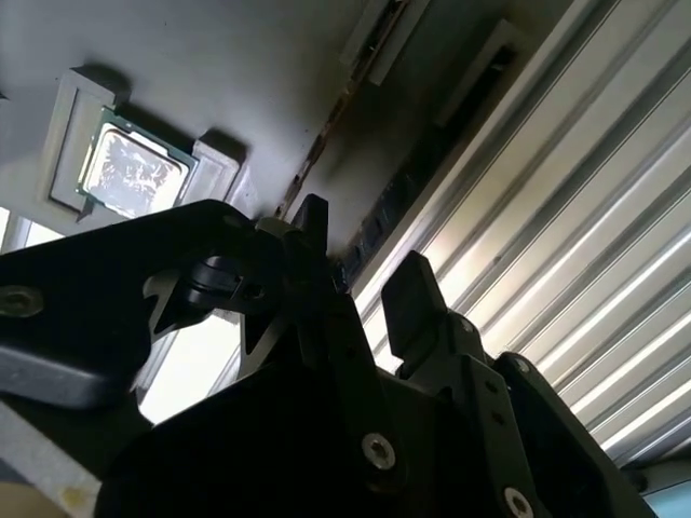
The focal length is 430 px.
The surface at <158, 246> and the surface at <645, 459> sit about 12.3 in from each other.
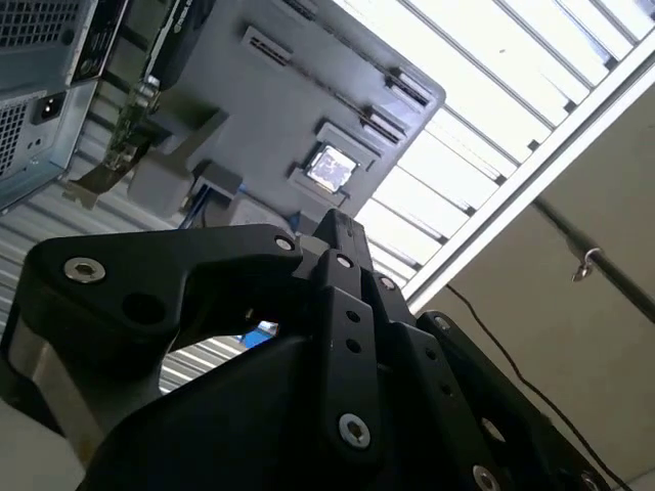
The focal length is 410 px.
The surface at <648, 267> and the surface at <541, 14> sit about 53.8 in from each other.
